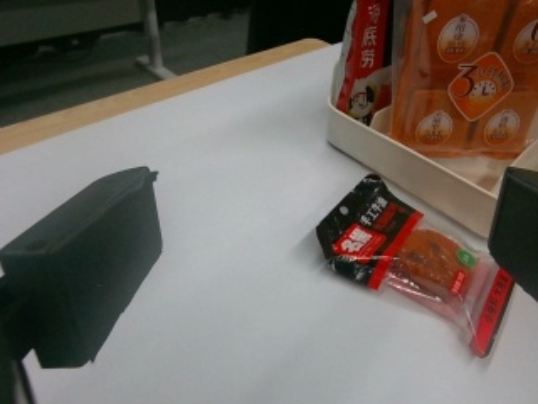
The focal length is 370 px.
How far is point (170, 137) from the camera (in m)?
0.39
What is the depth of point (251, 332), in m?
0.24
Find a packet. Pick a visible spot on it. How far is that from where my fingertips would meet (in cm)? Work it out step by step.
Where the fingertips would meet: pixel (318, 186), depth ~ 10.8 cm
Packet: pixel (385, 249), depth ~ 28.9 cm
Ahead = object depth - fingertip depth = 28.9 - 10.8 = 18.1 cm
Right of the fingertips ~ 6.1 cm
Down from the fingertips ~ 4.2 cm
Straight-line distance = sqrt(ahead**2 + right**2 + down**2) = sqrt(18.1**2 + 6.1**2 + 4.2**2) = 19.6 cm
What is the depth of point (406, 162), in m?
0.35
